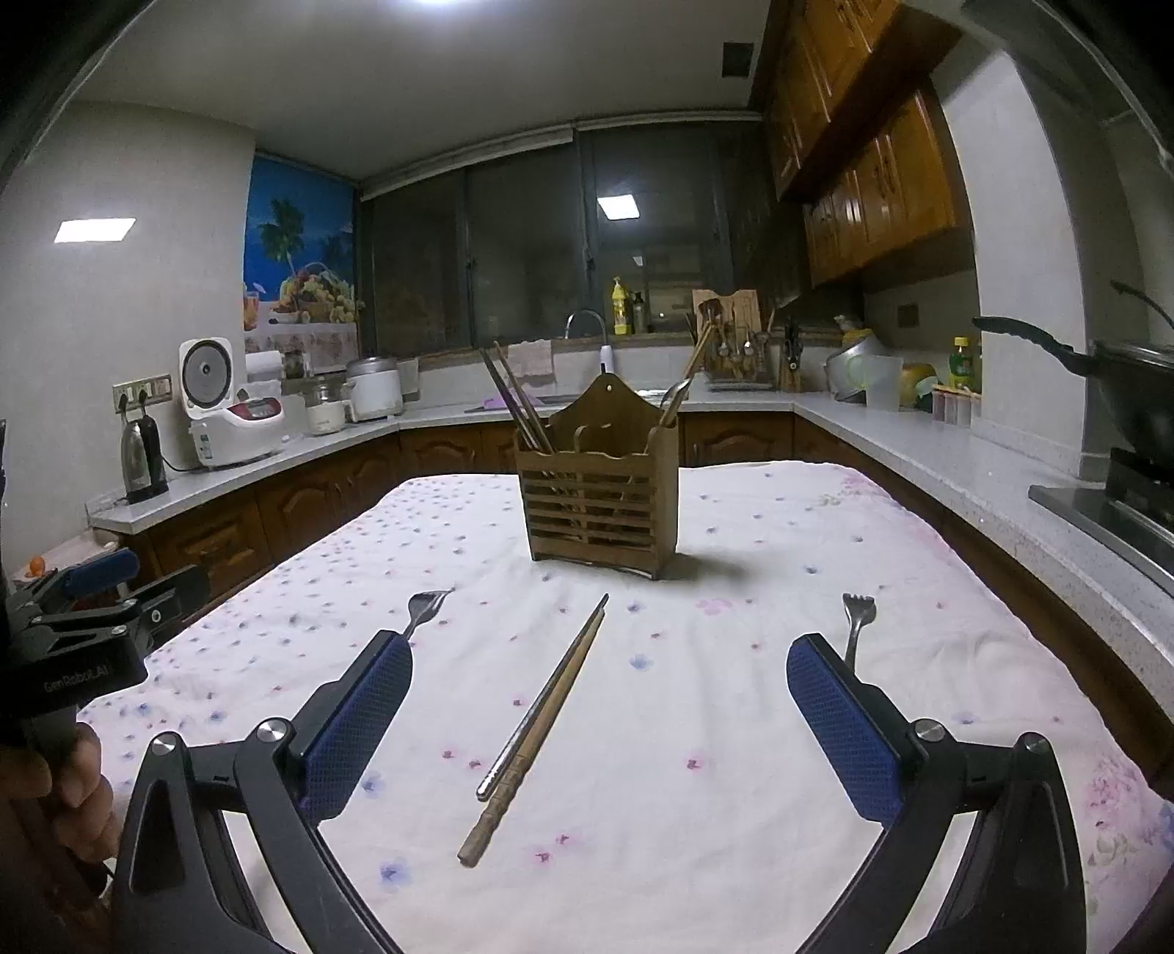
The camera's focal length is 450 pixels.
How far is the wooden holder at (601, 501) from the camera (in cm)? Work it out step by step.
True span ~ 18.7 cm
Edge pixels: (597, 377), (597, 563)
Span in the image = 563 - 377 = 186 px
Distance from the camera = focal length * true span / span in the image = 450 * 18.7 / 186 = 45.2 cm
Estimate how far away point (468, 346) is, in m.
2.174
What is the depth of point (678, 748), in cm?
21.5
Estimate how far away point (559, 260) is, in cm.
198.0
